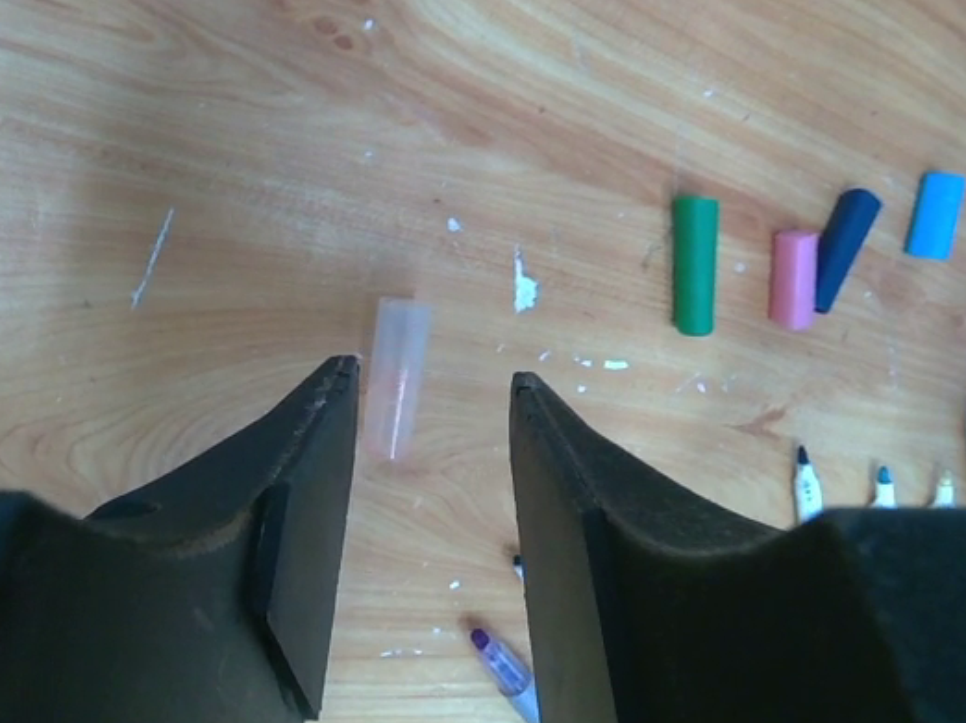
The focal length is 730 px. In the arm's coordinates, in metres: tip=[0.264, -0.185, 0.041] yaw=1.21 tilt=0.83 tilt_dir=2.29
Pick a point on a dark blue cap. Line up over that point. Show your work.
Dark blue cap: pixel (844, 248)
Where the gripper would land: (375, 350)
Offset right in the image ≈ 0.161 m
Offset up in the image ≈ 0.021 m
Image right, in the arm's axes = (cos(yaw), sin(yaw)) = (cos(1.21), sin(1.21)) = (0.353, 0.936)
Image up, in the arm's axes = (-sin(yaw), cos(yaw)) = (-0.936, 0.353)
Move = offset right × image right + offset up × image up = 0.161 × (0.353, 0.936) + 0.021 × (-0.936, 0.353) = (0.037, 0.158) m
Goal = tip + move = (0.264, -0.185) + (0.037, 0.158) = (0.301, -0.027) m
Distance to move = √(0.037² + 0.158²) = 0.162 m
Lined up before moving (within 0.02 m)? 0.162 ≥ 0.02, so no
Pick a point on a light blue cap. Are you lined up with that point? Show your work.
Light blue cap: pixel (935, 213)
Where the gripper would land: (375, 350)
Offset right in the image ≈ 0.212 m
Offset up in the image ≈ 0.033 m
Image right, in the arm's axes = (cos(yaw), sin(yaw)) = (cos(1.21), sin(1.21)) = (0.353, 0.936)
Image up, in the arm's axes = (-sin(yaw), cos(yaw)) = (-0.936, 0.353)
Move = offset right × image right + offset up × image up = 0.212 × (0.353, 0.936) + 0.033 × (-0.936, 0.353) = (0.044, 0.210) m
Goal = tip + move = (0.264, -0.185) + (0.044, 0.210) = (0.308, 0.025) m
Distance to move = √(0.044² + 0.210²) = 0.215 m
Lined up (within 0.02 m)? 0.215 ≥ 0.02, so no
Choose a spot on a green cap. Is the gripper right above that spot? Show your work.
Green cap: pixel (694, 265)
Where the gripper would land: (375, 350)
Offset right in the image ≈ 0.096 m
Offset up in the image ≈ 0.018 m
Image right, in the arm's axes = (cos(yaw), sin(yaw)) = (cos(1.21), sin(1.21)) = (0.353, 0.936)
Image up, in the arm's axes = (-sin(yaw), cos(yaw)) = (-0.936, 0.353)
Move = offset right × image right + offset up × image up = 0.096 × (0.353, 0.936) + 0.018 × (-0.936, 0.353) = (0.017, 0.096) m
Goal = tip + move = (0.264, -0.185) + (0.017, 0.096) = (0.281, -0.089) m
Distance to move = √(0.017² + 0.096²) = 0.097 m
Lined up (within 0.02 m)? 0.097 ≥ 0.02, so no
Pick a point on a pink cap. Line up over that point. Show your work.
Pink cap: pixel (794, 278)
Where the gripper would land: (375, 350)
Offset right in the image ≈ 0.137 m
Offset up in the image ≈ 0.012 m
Image right, in the arm's axes = (cos(yaw), sin(yaw)) = (cos(1.21), sin(1.21)) = (0.353, 0.936)
Image up, in the arm's axes = (-sin(yaw), cos(yaw)) = (-0.936, 0.353)
Move = offset right × image right + offset up × image up = 0.137 × (0.353, 0.936) + 0.012 × (-0.936, 0.353) = (0.037, 0.132) m
Goal = tip + move = (0.264, -0.185) + (0.037, 0.132) = (0.301, -0.053) m
Distance to move = √(0.037² + 0.132²) = 0.137 m
Lined up before moving (within 0.02 m)? 0.137 ≥ 0.02, so no
